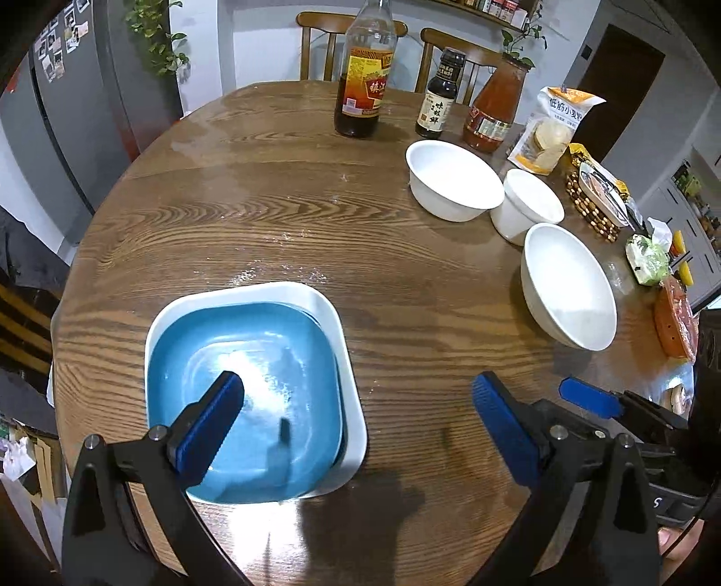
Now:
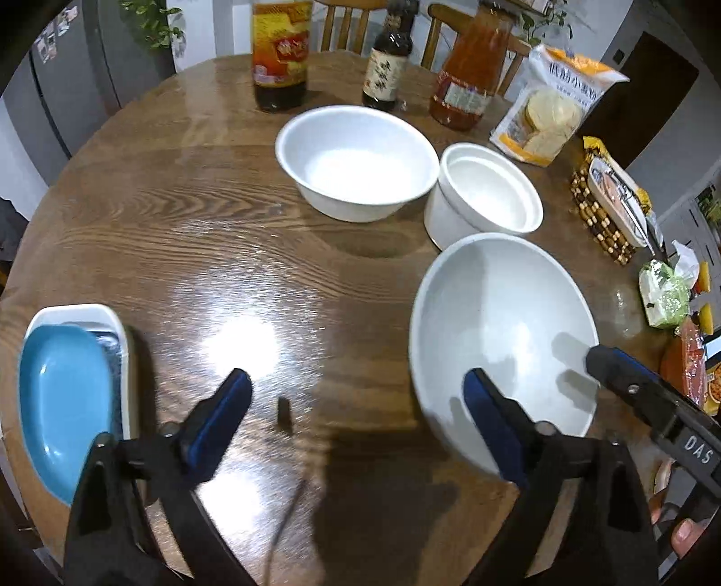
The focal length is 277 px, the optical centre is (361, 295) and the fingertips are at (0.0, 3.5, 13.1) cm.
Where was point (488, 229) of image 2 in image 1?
[540, 221]
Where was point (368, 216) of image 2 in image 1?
[469, 216]
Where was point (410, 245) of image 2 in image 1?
[487, 236]
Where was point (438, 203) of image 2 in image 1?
[506, 206]
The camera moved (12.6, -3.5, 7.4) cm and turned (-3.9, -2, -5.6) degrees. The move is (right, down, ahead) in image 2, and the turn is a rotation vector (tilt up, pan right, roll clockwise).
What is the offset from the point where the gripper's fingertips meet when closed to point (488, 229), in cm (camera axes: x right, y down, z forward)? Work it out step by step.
Same point in image 1: (540, 221)
Lens distortion: too large to triangulate
Depth ≈ 15.6 cm
Right of the camera ≈ 7.9 cm
Down from the camera ≈ -4.1 cm
From the fingertips = (right, down, depth) - fingertips = (7.9, -4.1, 15.6) - (0.0, 3.5, 13.1) = (7.9, -7.6, 2.5) cm
Would the fingertips close on that exact spot? no
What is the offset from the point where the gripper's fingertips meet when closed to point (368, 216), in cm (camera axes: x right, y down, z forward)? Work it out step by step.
Same point in image 1: (469, 216)
Lens distortion: too large to triangulate
Depth ≈ 18.4 cm
Right of the camera ≈ 0.4 cm
Down from the camera ≈ -5.4 cm
From the fingertips = (right, down, depth) - fingertips = (0.4, -5.4, 18.4) - (0.0, 3.5, 13.1) = (0.4, -8.9, 5.3) cm
Would the fingertips close on that exact spot? no
